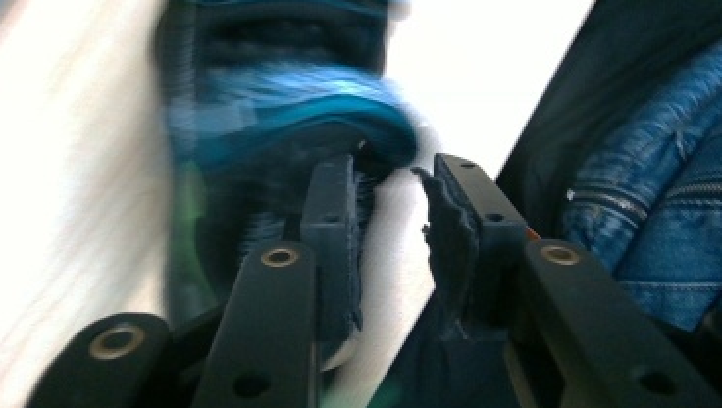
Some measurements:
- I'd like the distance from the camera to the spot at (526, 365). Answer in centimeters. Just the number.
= 7.6
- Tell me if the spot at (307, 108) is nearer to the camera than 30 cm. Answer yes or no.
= Yes
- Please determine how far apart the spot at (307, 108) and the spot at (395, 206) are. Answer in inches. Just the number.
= 2.9
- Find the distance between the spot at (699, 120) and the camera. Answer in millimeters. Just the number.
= 279
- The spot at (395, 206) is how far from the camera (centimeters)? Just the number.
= 19.5
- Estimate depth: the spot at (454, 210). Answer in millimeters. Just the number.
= 95
